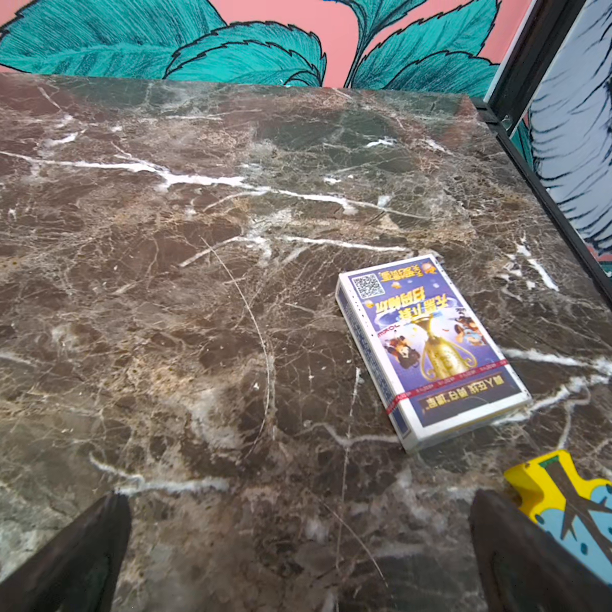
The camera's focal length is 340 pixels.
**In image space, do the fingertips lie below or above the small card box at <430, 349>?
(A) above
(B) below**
B

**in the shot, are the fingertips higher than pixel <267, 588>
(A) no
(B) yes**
B

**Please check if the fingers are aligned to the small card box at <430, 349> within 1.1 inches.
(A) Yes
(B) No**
B

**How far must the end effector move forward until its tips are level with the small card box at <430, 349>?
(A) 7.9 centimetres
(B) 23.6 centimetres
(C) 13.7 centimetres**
A

